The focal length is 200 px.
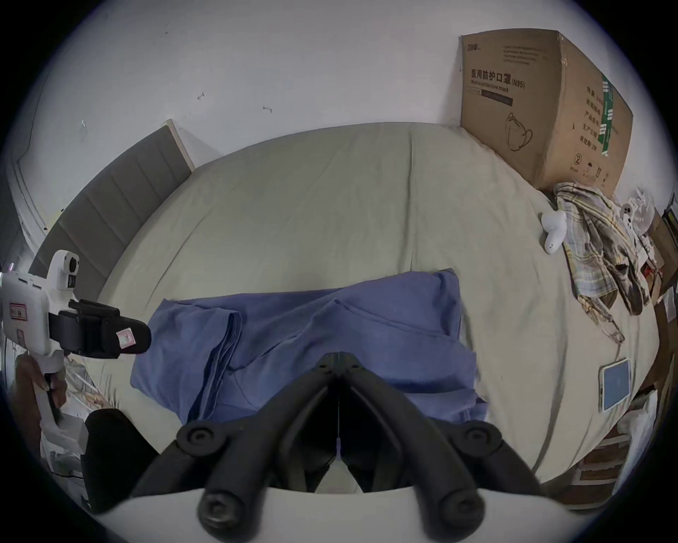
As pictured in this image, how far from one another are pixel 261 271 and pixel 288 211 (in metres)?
0.146

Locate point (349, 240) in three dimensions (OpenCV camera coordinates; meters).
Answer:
(0.016, -0.047, 0.299)

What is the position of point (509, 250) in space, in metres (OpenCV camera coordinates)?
(0.271, -0.033, 0.243)

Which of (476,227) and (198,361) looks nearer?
(198,361)

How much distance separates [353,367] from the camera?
0.085 meters

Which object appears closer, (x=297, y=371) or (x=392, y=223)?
(x=297, y=371)

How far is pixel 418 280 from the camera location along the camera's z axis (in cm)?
22.0

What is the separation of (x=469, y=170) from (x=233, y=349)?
0.603 m

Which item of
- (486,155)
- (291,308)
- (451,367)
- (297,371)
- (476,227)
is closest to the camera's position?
(451,367)

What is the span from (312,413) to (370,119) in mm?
1042

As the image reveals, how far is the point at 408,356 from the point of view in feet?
0.560

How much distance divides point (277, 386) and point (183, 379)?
0.467 ft

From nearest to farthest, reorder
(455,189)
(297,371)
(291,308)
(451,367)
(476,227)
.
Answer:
(451,367) < (297,371) < (291,308) < (476,227) < (455,189)

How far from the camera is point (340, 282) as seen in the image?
0.257 meters

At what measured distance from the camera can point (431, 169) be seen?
40.6 cm

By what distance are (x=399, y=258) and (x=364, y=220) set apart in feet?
0.322

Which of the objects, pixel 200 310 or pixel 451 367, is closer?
pixel 451 367

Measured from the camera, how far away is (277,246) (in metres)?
0.317

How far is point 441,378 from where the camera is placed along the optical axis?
15.2 centimetres

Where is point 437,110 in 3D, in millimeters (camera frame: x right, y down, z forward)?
(464, -759, 667)

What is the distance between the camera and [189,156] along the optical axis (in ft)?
2.821

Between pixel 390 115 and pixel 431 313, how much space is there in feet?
3.097

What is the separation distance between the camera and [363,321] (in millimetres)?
200
